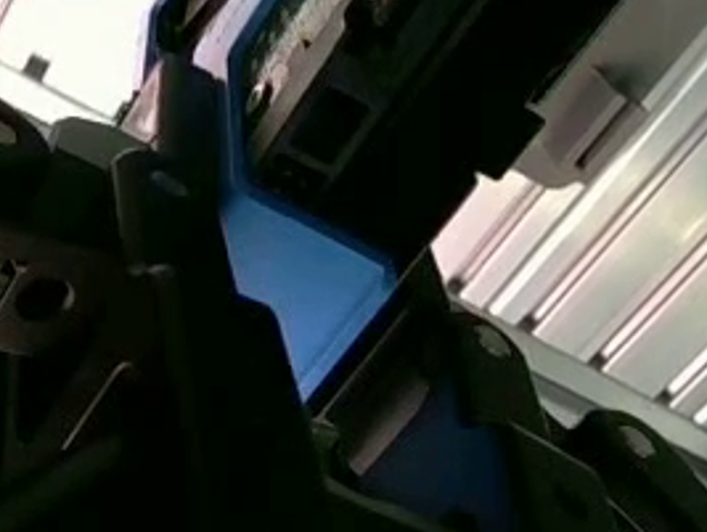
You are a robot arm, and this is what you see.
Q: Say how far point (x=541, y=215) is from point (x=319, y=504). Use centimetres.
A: 37.8 cm
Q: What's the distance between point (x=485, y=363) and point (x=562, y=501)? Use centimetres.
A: 2.5 cm
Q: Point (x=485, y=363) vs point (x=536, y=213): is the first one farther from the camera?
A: no
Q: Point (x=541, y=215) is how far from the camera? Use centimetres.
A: 45.0 cm
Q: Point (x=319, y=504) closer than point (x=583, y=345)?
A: yes
